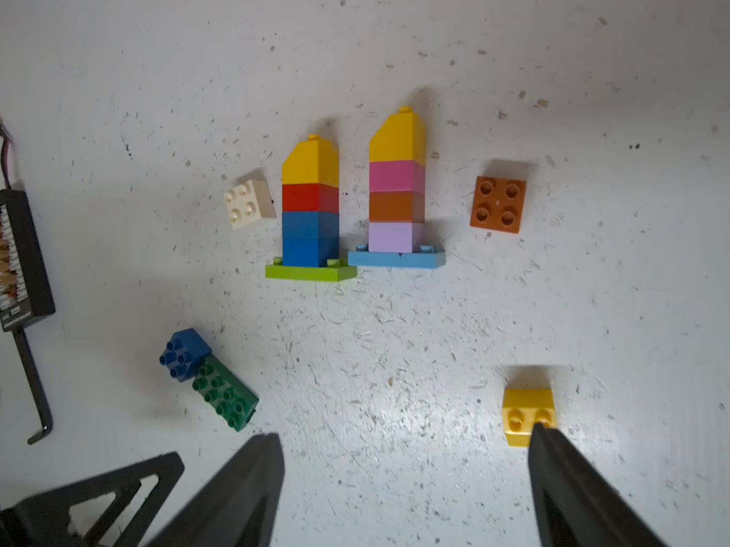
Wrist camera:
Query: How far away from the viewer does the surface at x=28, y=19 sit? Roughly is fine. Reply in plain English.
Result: 43 centimeters from the camera.
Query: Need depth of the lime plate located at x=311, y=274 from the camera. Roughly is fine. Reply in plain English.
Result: Close to 27 centimeters.
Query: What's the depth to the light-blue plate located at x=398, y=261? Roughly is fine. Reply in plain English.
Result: Close to 24 centimeters.
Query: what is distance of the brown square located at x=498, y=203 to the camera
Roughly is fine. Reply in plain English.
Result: Roughly 22 centimeters from the viewpoint.
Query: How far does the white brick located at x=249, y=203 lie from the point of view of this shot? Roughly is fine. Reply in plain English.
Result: Depth: 30 centimeters.
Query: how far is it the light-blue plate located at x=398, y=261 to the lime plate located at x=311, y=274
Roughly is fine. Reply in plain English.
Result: Straight line: 7 centimeters.
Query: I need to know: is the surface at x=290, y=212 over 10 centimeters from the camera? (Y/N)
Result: Y.
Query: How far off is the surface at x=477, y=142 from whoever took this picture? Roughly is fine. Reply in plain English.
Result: The surface at x=477, y=142 sits about 24 centimeters away.
